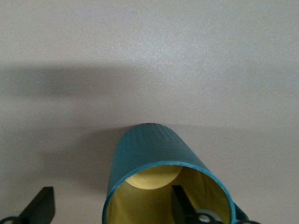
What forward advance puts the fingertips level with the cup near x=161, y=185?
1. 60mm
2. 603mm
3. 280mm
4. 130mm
1
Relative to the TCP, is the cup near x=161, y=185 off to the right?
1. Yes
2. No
1
